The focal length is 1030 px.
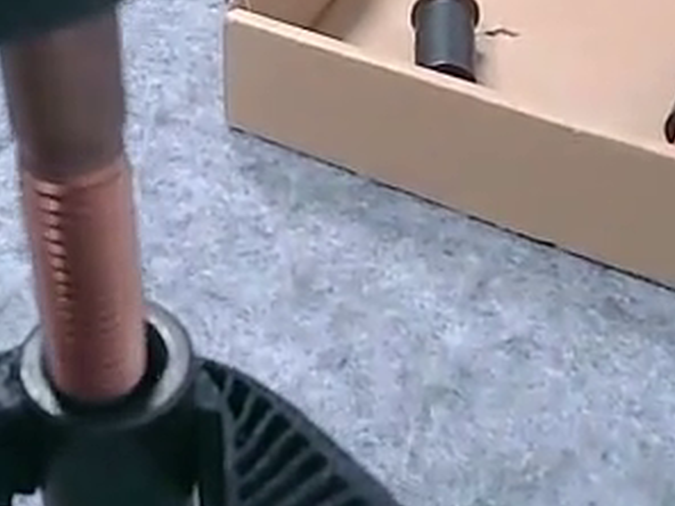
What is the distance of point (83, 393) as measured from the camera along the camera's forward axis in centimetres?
10.9

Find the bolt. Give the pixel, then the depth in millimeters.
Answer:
(83, 224), 91 millimeters

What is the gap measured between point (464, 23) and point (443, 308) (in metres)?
0.100

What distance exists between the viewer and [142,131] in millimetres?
303

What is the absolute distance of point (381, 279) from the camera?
270 mm

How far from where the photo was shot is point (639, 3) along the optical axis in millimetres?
355

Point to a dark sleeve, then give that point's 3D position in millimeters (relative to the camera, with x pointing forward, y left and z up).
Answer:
[122,504], at (120, 25, -30)

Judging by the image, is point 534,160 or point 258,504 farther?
point 534,160

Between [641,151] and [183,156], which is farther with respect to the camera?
[183,156]

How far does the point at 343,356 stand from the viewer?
0.252m

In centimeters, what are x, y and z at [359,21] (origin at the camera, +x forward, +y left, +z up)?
(33.9, -0.7, 7.6)

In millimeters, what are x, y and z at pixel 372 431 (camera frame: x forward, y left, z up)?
(239, -8, -40)

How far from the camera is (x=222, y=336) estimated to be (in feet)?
0.834

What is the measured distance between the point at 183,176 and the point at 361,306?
67 mm

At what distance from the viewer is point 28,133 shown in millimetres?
85

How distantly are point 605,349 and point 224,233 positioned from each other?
0.099 metres

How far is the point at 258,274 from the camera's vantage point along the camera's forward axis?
0.268m

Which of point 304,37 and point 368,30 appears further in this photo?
point 368,30

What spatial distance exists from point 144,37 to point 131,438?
0.241 meters
